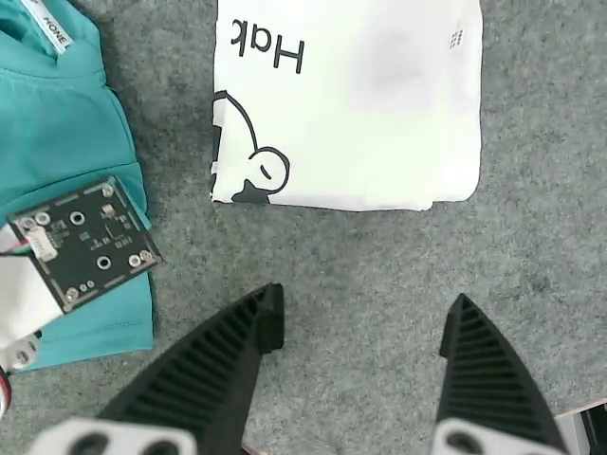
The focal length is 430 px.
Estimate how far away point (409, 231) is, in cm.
28.5
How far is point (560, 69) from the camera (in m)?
0.283
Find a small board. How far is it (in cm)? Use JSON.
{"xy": [84, 242], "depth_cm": 15.2}
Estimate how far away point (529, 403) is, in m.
0.084
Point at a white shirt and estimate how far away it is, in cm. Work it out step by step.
Position in the image: (350, 104)
Opposite edges: (211, 105), (480, 105)
Size in pixels = 480 − 211 = 269 px
Physical size ≈ 15.9 cm
Depth = focal length × physical size / size in pixels = 430 × 15.9 / 269 = 25.4 cm
